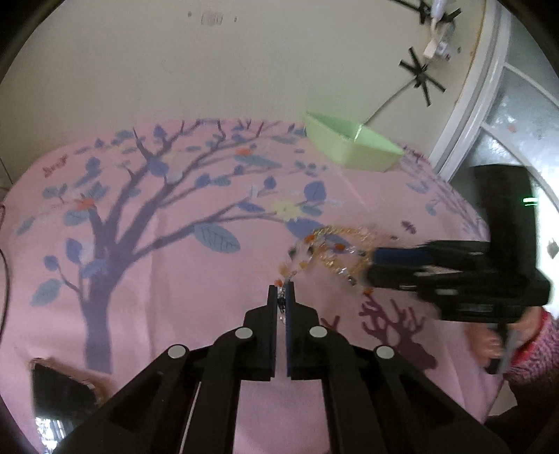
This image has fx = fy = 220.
<question>Which is nearer to the camera, would you say: the spot at pixel [266, 272] or the pink bedspread at pixel [168, 307]?</question>
<answer>the pink bedspread at pixel [168, 307]</answer>
<question>What distance separates the spot at pixel [232, 142] from the camera?</question>
<answer>approx. 12.6 inches</answer>
<question>Give the depth of the spot at pixel [405, 108] relative to the camera.</question>
<answer>approx. 17.1 inches</answer>
<question>What is the depth value of the spot at pixel [401, 95]?</question>
<answer>approx. 15.8 inches</answer>
